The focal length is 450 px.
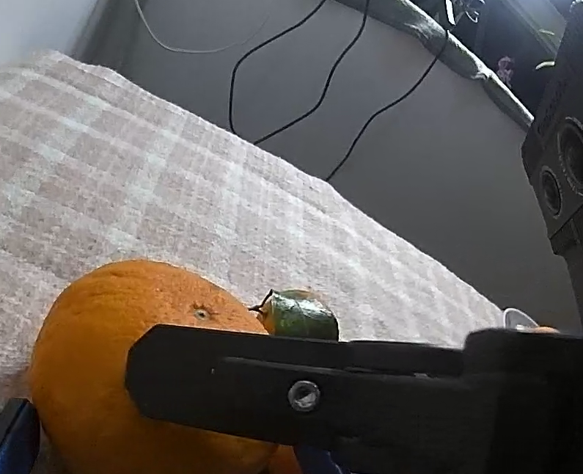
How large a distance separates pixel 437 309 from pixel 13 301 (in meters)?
0.30

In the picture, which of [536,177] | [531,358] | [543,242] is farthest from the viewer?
[543,242]

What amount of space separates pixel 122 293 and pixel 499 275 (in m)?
0.84

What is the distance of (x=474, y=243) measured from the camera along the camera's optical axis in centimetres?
76.6

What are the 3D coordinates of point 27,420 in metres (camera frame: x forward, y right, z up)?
(0.089, -0.062, -0.044)

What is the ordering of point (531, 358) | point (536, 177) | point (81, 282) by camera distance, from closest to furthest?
1. point (531, 358)
2. point (81, 282)
3. point (536, 177)

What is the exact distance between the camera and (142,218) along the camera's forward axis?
20.7 cm

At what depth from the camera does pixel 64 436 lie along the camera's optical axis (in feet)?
0.28

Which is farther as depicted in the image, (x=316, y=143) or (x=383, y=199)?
(x=383, y=199)

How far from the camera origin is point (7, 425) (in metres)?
0.08

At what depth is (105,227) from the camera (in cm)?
18.8

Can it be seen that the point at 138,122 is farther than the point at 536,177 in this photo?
Yes

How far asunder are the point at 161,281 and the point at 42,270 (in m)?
0.07

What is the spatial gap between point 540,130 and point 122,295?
0.15 m

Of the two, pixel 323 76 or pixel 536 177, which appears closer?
pixel 536 177

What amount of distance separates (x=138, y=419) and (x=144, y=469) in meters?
0.01

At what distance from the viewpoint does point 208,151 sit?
0.30 m

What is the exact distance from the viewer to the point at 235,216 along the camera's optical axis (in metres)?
0.26

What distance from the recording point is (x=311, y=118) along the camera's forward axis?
60.9 cm

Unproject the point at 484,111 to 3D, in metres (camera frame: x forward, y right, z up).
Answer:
(0.627, 0.302, 0.191)

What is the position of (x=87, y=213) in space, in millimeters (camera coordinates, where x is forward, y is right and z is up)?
(186, -90, 12)

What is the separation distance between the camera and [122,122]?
0.855 ft

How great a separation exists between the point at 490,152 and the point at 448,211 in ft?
0.40
